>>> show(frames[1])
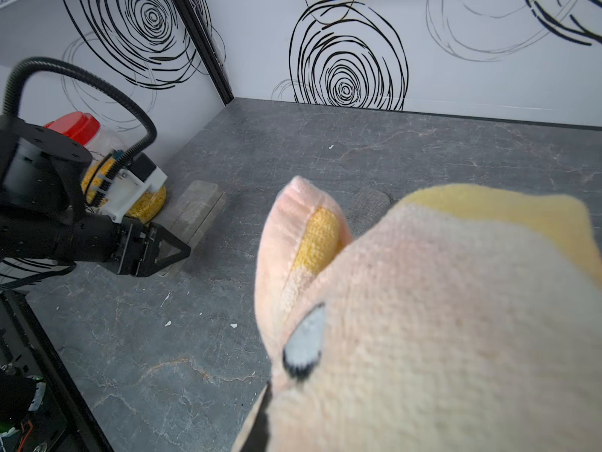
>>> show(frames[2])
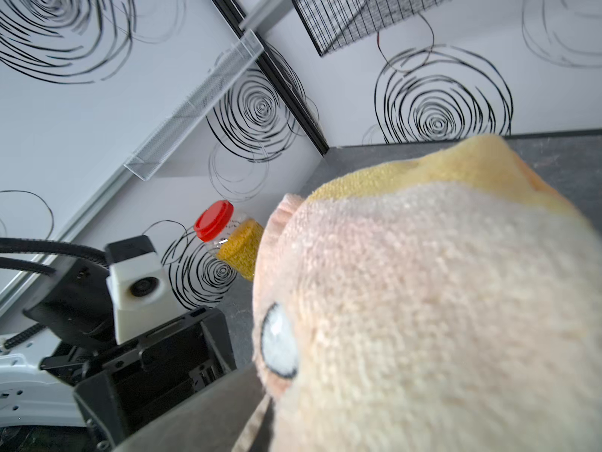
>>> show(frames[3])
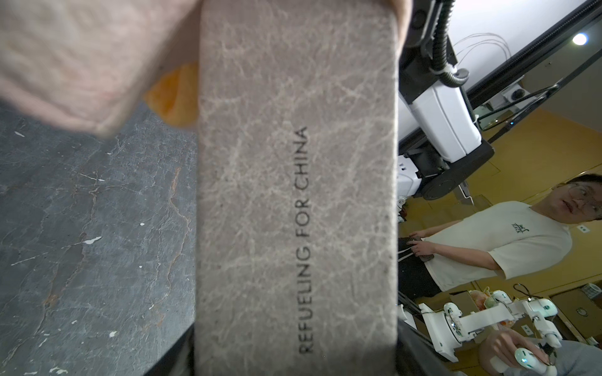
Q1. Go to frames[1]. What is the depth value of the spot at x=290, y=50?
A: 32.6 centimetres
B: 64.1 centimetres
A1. B: 64.1 centimetres

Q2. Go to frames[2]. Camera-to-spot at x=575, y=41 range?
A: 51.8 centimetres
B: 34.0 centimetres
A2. B: 34.0 centimetres

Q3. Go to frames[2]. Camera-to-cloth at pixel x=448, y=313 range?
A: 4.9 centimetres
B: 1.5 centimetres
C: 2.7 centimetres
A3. A: 4.9 centimetres

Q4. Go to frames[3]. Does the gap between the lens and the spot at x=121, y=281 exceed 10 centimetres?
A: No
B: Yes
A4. B: Yes

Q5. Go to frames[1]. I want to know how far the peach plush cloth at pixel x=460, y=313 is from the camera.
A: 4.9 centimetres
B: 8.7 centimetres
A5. A: 4.9 centimetres

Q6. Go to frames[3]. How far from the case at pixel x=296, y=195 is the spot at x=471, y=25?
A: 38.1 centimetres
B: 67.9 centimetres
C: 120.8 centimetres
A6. B: 67.9 centimetres

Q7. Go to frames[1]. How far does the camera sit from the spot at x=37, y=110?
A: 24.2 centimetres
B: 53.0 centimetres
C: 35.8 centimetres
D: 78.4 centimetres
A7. B: 53.0 centimetres

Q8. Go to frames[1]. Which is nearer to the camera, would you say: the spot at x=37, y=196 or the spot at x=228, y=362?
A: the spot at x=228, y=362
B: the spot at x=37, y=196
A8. B: the spot at x=37, y=196

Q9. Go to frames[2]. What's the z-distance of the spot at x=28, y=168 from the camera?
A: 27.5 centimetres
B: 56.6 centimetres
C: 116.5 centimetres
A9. B: 56.6 centimetres

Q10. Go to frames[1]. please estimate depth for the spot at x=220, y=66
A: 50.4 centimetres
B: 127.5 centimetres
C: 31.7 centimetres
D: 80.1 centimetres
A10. D: 80.1 centimetres

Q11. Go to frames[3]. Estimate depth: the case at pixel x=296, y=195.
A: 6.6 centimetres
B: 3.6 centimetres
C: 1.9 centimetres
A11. A: 6.6 centimetres

